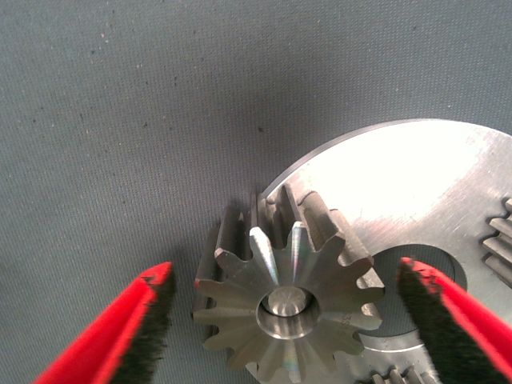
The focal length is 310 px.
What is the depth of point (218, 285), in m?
0.08
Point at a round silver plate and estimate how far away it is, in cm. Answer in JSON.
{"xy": [410, 182], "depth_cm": 10.0}
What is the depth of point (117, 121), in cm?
9.8
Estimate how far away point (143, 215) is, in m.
0.11
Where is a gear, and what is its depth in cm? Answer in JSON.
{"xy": [292, 295], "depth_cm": 8.5}
